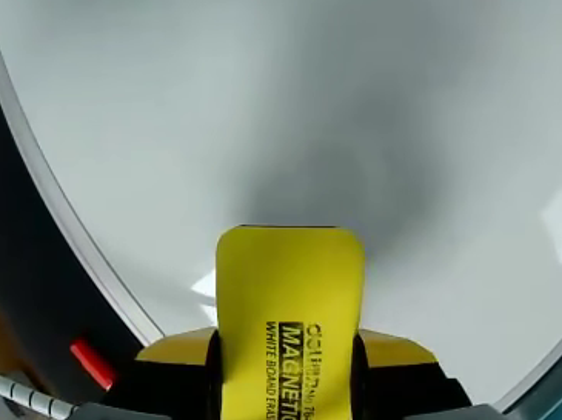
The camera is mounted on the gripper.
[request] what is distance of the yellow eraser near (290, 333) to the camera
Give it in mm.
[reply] 95
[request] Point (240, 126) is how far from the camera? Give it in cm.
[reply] 15.9
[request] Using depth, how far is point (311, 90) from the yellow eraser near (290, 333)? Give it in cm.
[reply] 11.7
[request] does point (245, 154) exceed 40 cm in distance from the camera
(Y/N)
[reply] N.
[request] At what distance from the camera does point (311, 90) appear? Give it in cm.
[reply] 15.6
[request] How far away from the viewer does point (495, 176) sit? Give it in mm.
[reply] 156
